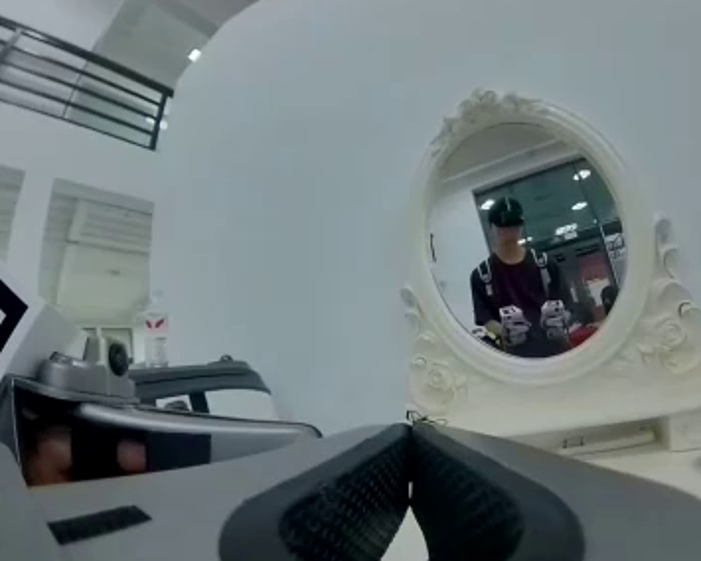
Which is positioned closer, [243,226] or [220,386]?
[220,386]

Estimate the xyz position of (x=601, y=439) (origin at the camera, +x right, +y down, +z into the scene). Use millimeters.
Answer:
(460, 311, 400)

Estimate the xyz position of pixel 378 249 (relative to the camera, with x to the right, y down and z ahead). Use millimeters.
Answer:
(76, -85, 828)

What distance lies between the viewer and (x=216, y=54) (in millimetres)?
1952

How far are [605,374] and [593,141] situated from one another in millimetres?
503

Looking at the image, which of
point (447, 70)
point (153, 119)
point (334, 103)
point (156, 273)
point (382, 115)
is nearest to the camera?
point (447, 70)

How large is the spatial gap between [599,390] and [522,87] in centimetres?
73.1

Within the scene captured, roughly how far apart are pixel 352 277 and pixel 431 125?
0.49 meters

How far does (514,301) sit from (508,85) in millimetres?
553

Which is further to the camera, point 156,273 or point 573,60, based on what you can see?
point 156,273

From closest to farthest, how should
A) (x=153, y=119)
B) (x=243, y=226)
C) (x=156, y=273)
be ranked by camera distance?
(x=243, y=226)
(x=156, y=273)
(x=153, y=119)

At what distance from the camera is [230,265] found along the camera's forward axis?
1315 millimetres

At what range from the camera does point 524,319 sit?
1.939ft

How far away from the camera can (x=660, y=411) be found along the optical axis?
29.0 centimetres

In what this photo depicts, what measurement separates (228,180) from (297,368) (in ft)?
3.21

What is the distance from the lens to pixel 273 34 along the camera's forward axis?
1.42 metres

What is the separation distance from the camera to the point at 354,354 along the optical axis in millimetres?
856

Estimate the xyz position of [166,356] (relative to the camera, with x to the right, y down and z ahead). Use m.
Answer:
(-0.505, 0.202, 0.769)

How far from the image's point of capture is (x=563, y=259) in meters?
0.55

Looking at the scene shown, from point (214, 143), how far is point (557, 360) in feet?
6.19

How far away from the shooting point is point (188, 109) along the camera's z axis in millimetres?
2047

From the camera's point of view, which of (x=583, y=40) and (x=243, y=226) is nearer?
(x=583, y=40)

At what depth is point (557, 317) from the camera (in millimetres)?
546
